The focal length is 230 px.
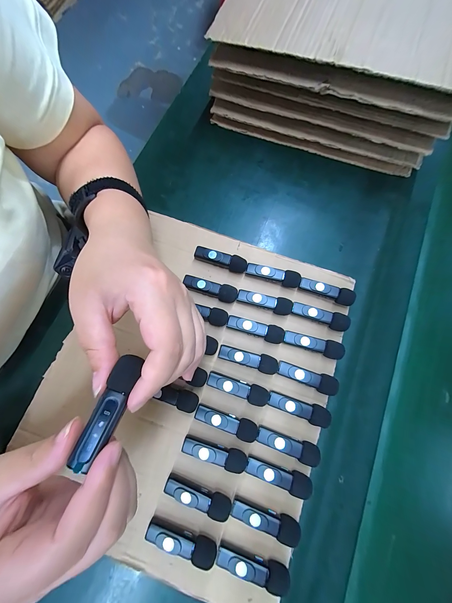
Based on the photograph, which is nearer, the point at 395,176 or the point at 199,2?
the point at 395,176

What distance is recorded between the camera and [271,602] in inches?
8.05

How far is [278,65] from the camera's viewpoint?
25.5 cm

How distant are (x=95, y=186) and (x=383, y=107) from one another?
0.314 m

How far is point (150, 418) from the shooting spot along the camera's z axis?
0.241 m

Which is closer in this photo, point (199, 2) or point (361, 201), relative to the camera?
point (361, 201)

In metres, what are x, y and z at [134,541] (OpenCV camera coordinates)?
(-0.087, 0.227, 0.215)

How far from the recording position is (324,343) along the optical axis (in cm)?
24.8

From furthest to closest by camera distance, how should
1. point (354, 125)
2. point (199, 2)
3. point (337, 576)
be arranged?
point (199, 2), point (354, 125), point (337, 576)

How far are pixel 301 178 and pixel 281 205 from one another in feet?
0.178

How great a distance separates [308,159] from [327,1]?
144mm

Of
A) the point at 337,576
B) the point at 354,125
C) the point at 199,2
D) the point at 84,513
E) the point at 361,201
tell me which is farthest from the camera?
the point at 199,2

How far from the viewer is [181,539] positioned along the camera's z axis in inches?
8.00

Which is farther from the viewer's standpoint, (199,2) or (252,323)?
(199,2)

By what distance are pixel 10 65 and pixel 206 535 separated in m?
0.412

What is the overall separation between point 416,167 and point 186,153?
1.022ft

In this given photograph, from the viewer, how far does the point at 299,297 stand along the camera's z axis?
279 mm

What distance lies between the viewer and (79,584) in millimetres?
206

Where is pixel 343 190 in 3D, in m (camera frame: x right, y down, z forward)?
(0.163, -0.154, 0.317)

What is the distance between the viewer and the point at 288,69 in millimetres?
254

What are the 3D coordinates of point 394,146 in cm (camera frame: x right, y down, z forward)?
(21.1, -19.3, 28.4)

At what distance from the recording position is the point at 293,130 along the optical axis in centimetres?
31.3

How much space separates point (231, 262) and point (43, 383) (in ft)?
0.799
